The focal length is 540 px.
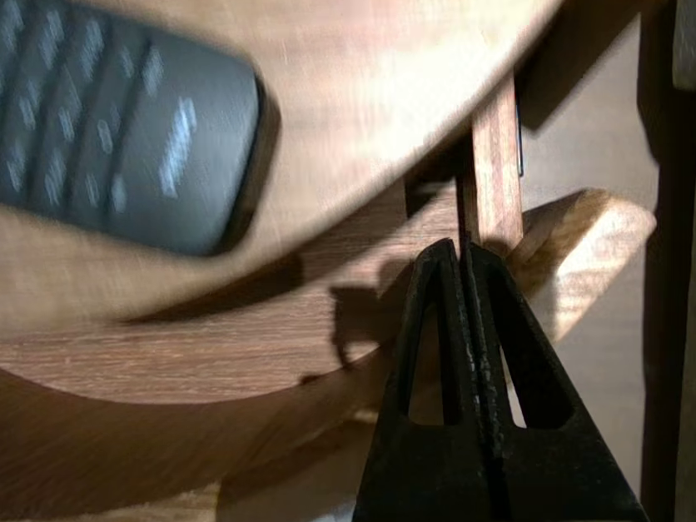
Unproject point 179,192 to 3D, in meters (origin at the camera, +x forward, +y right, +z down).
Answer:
(0.118, -0.035, -0.014)

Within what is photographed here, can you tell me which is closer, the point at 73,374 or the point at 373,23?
the point at 373,23

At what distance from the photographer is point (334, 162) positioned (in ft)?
0.394

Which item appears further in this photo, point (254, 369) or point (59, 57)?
point (254, 369)

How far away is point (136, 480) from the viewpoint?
156 millimetres

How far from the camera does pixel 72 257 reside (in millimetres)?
136

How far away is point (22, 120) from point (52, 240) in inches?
1.12

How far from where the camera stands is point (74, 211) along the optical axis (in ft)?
0.402

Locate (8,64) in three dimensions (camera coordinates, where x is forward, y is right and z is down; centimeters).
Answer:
(12.4, -7.3, -4.3)

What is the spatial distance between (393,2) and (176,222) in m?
0.066

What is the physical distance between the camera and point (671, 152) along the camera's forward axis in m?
0.612

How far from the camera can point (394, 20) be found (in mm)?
116

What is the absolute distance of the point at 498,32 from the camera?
110 mm

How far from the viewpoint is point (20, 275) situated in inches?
5.43

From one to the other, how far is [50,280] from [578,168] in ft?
2.045

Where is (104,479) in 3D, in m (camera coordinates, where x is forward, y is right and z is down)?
(0.160, -0.070, 0.063)

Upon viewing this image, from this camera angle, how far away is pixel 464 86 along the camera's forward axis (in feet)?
0.370

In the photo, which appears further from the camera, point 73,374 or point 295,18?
point 73,374

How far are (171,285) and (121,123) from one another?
3.7cm

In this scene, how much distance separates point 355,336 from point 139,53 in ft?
0.453

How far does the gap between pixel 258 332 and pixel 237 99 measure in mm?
129
